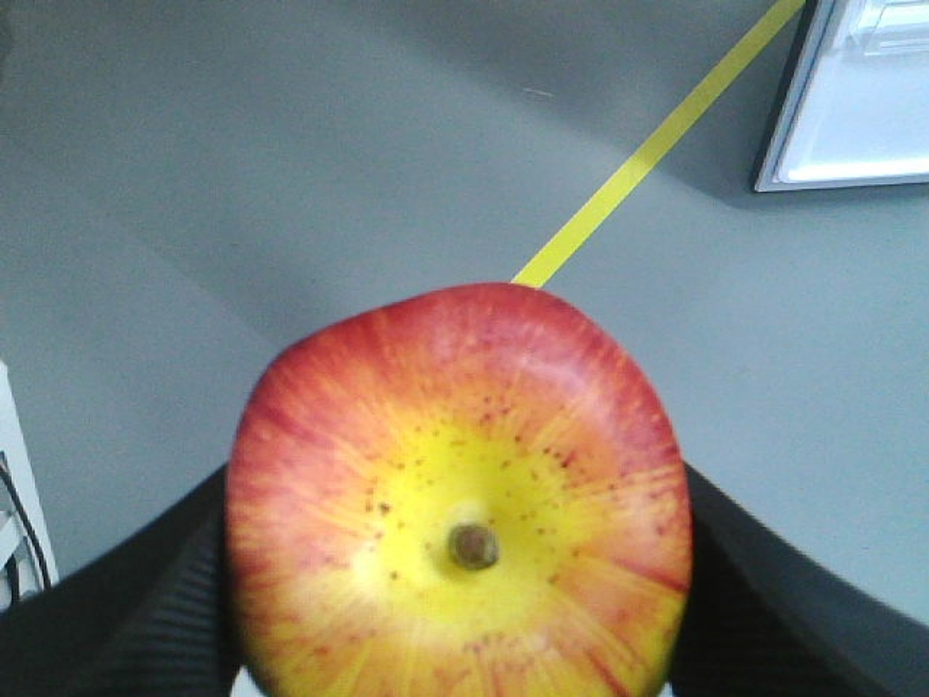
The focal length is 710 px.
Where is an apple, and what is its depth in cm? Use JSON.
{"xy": [459, 504], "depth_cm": 9.9}
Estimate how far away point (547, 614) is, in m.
0.093
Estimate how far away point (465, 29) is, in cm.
179.3
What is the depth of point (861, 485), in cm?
108.5
